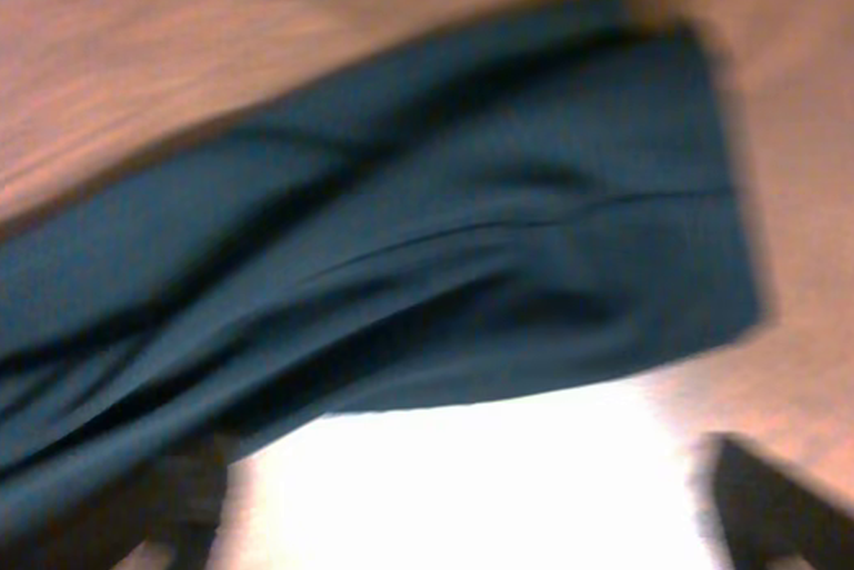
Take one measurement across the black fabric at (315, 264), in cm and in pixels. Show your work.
Physical size ≈ 12.5 cm
Edges: (271, 106), (357, 409)
Size in the image = √((357 - 271)² + (409 - 106)²) = 315 px
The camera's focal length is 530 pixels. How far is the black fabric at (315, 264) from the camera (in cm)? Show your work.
Depth = focal length × physical size / size in the image = 530 × 12.5 / 315 = 21.0 cm
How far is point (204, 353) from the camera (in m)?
0.214
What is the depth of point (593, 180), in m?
0.195
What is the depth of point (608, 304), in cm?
21.1
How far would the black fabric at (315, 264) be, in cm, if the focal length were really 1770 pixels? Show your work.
Depth = focal length × physical size / size in the image = 1770 × 12.5 / 315 = 70.2 cm
